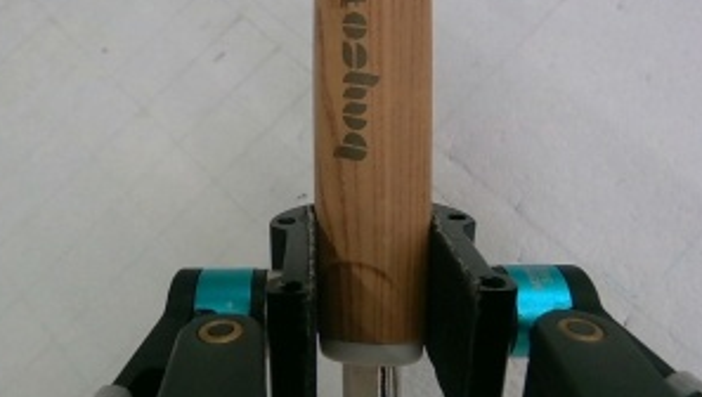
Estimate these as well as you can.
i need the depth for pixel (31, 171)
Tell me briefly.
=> From the viewpoint of this photo, pixel (31, 171) is 16.4 centimeters away.
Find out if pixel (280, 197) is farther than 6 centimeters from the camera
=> Yep
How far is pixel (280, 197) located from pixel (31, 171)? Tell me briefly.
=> The distance separating pixel (280, 197) and pixel (31, 171) is roughly 8.6 centimeters.
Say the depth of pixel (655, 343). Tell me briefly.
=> In camera coordinates, pixel (655, 343) has a depth of 13.0 centimeters.
